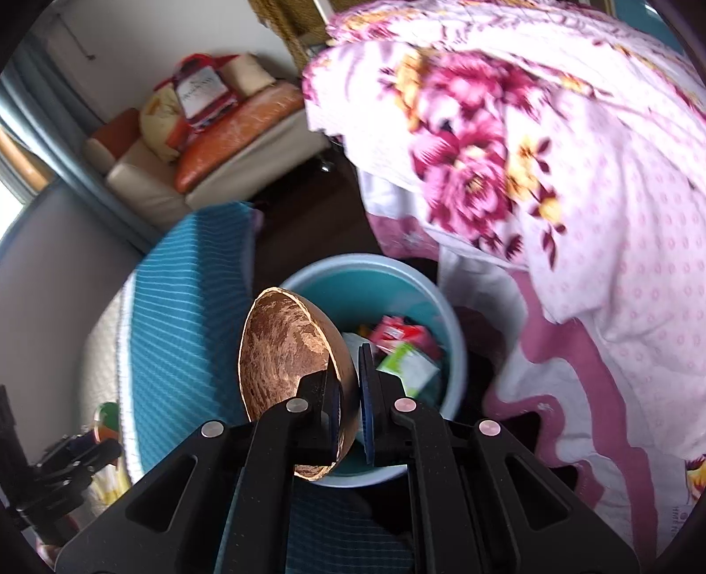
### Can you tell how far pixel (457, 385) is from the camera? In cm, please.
approximately 19.9 centimetres

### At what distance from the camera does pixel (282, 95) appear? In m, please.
approximately 0.891 metres

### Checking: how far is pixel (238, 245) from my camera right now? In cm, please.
approximately 48.5 centimetres

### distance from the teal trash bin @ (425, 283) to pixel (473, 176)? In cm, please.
approximately 10.9 centimetres

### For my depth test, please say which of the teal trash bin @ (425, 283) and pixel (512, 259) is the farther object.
the teal trash bin @ (425, 283)

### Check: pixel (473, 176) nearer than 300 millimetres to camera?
yes

